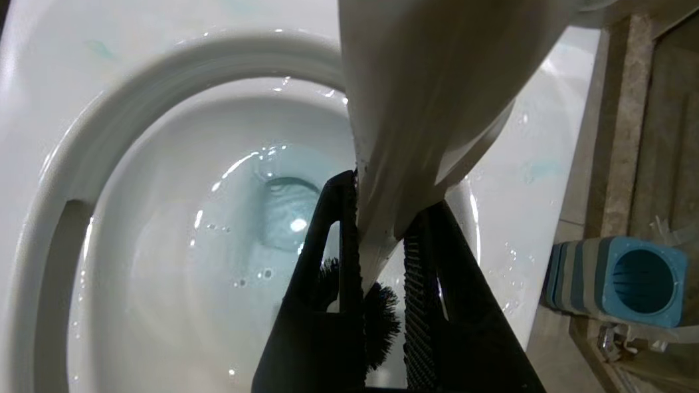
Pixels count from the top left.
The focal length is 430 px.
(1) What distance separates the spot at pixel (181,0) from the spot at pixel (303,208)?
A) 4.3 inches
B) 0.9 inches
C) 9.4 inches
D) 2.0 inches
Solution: C
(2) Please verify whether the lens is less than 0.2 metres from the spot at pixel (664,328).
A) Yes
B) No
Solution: B
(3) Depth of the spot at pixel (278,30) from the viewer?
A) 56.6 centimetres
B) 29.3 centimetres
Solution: B
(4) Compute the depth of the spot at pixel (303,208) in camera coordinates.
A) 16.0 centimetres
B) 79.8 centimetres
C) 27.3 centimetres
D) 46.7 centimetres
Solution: D
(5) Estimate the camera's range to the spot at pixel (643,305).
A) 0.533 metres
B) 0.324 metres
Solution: A
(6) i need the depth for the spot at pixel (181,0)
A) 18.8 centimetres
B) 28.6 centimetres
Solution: B
